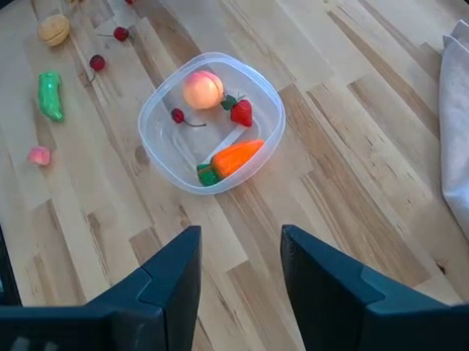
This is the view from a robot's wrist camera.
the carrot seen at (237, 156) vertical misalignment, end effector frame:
Down by 2.3 inches.
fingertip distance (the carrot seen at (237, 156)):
12.3 inches.
